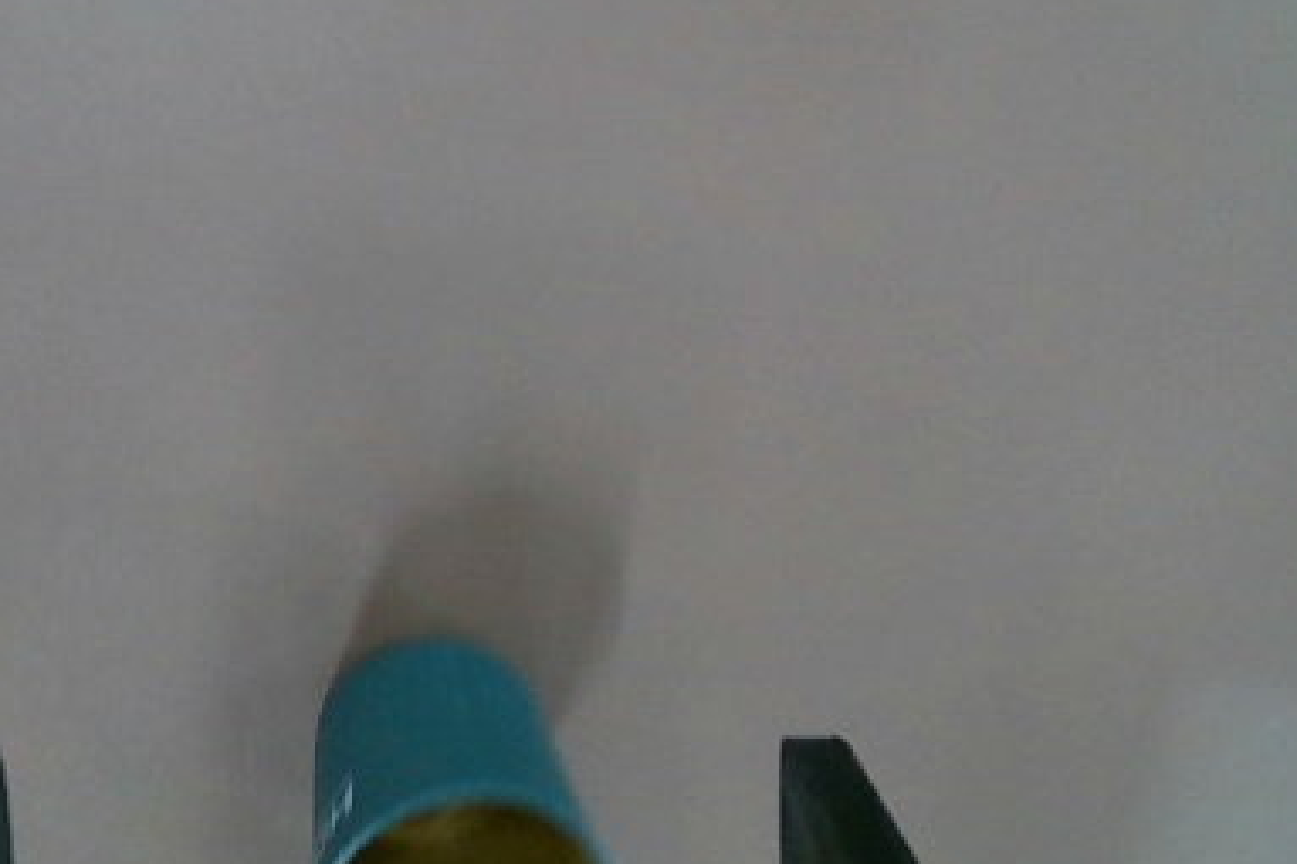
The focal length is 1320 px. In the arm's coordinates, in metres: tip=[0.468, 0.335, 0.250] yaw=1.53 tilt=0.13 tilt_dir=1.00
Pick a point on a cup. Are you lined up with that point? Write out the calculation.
Cup: pixel (424, 774)
Spot straight below the gripper: (347, 338)
Gap right in the picture ≈ 0.015 m
Gap up in the picture ≈ -0.097 m
Picture right, in the arm's axes = (cos(yaw), sin(yaw)) = (cos(1.53), sin(1.53)) = (0.041, 0.999)
Picture up, in the arm's axes = (-sin(yaw), cos(yaw)) = (-0.999, 0.041)
Move = gap right × picture right + gap up × picture up = 0.015 × (0.041, 0.999) + (-0.097) × (-0.999, 0.041) = (0.098, 0.011) m
New position = tip + move = (0.468, 0.335) + (0.098, 0.011) = (0.566, 0.346) m
Length of the move = √(0.098² + 0.011²) = 0.099 m
Lined up (within 0.02 m)? 0.099 ≥ 0.02, so no
